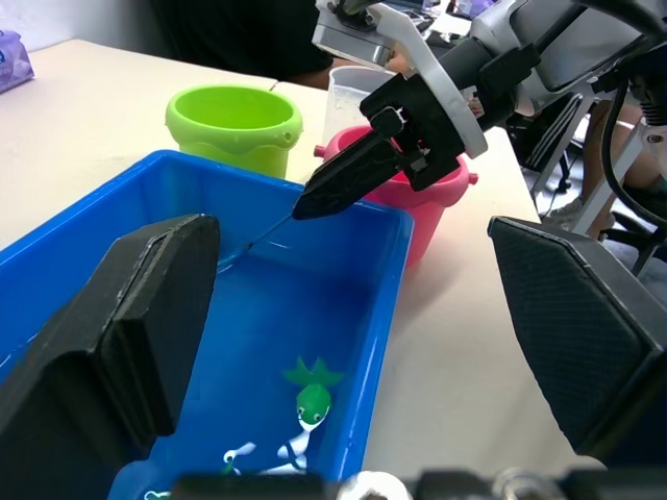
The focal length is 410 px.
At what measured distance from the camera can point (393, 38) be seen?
18.8 cm

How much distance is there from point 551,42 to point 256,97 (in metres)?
0.25

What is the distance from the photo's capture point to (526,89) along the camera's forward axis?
0.670ft

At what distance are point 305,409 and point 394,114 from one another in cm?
15.5

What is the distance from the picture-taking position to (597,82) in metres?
0.21

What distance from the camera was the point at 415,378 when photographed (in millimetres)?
255

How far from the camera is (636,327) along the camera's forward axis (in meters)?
0.06

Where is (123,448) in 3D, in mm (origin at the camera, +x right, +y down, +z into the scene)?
(-33, 31, 64)

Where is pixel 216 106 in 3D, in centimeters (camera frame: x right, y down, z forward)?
(-10.5, -12.7, 36.7)

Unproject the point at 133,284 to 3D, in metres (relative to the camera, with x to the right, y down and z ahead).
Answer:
(-0.030, 0.005, 0.061)

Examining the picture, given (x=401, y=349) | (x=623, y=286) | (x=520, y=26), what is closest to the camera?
(x=623, y=286)

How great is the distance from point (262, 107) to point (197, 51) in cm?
59.5

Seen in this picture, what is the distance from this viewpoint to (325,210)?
235 mm

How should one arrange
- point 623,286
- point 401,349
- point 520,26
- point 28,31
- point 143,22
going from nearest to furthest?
point 623,286
point 520,26
point 401,349
point 28,31
point 143,22

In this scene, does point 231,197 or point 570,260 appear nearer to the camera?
point 570,260

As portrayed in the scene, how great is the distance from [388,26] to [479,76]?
0.05 metres

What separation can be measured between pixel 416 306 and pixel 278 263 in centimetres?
10.8

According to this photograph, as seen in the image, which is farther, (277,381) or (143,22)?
(143,22)

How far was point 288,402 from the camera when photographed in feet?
0.71

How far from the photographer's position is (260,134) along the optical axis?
0.29 meters

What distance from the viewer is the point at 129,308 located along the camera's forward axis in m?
0.06

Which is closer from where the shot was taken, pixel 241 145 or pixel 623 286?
pixel 623 286

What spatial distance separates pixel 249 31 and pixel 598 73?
2.593 feet
